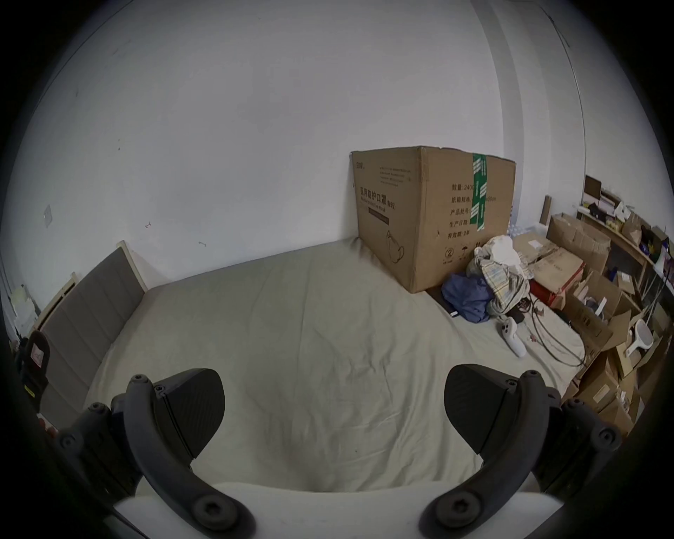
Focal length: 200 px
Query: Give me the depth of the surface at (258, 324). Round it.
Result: roughly 64 cm
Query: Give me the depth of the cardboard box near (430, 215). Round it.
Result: roughly 55 cm
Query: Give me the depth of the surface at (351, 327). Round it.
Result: roughly 59 cm
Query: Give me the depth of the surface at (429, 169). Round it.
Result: roughly 48 cm
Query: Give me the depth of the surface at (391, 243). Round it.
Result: roughly 78 cm
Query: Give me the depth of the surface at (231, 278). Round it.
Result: roughly 94 cm
